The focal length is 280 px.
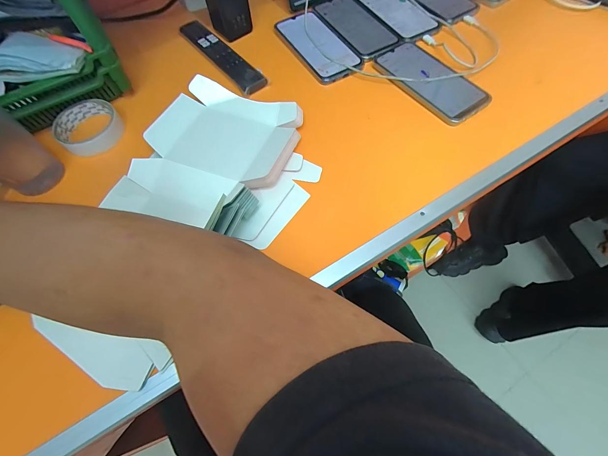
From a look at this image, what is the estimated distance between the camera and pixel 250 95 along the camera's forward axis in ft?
1.439

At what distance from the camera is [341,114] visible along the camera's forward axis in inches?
16.27

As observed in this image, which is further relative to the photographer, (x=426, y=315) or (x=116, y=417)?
(x=426, y=315)

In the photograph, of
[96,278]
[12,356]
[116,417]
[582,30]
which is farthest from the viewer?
[582,30]

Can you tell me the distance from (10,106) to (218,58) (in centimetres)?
28.9

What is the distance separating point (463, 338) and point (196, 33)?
1.198 meters

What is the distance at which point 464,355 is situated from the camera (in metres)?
1.023

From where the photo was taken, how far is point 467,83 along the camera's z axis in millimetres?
425

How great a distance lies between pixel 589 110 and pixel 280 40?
46.5 cm

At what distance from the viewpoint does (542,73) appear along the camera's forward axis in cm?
43.2

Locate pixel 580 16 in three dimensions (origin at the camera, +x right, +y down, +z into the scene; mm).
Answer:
(464, -355, 489)

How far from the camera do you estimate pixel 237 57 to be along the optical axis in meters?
0.473

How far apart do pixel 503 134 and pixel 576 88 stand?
5.75 inches

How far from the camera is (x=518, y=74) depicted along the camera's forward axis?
16.92 inches

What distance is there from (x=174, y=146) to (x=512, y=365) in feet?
4.027

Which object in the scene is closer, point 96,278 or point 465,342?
point 96,278

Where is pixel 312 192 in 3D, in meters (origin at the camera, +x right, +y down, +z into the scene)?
(0.011, -0.044, 0.358)

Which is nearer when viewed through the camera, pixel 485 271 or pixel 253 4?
pixel 253 4

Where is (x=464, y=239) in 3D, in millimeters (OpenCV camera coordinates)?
(570, 42, 1011)

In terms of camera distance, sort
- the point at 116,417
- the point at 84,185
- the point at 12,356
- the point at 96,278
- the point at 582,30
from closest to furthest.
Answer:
the point at 96,278 → the point at 116,417 → the point at 12,356 → the point at 84,185 → the point at 582,30

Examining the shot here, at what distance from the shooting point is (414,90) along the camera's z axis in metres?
0.420

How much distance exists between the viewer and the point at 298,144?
0.386 m

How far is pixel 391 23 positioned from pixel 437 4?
109 mm
